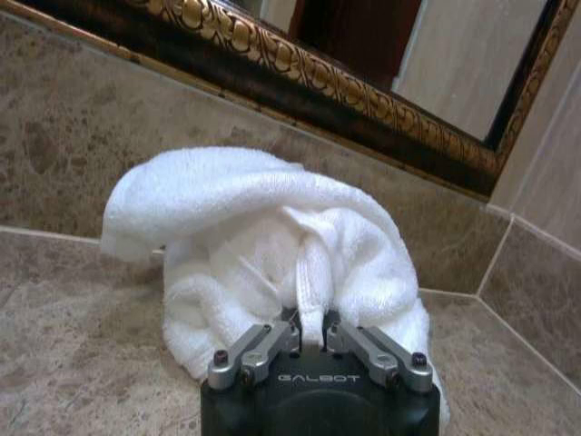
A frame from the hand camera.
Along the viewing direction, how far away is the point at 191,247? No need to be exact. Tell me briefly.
Approximately 21 centimeters.
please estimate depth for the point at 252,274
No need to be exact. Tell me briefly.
The point at 252,274 sits about 20 centimeters away.
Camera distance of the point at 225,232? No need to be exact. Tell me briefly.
Roughly 20 centimeters from the viewpoint.
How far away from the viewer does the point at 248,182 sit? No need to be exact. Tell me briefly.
Maybe 19 centimeters.
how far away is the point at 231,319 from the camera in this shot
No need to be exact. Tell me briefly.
20 centimeters.
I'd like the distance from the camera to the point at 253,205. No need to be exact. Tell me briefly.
Roughly 19 centimeters from the viewpoint.
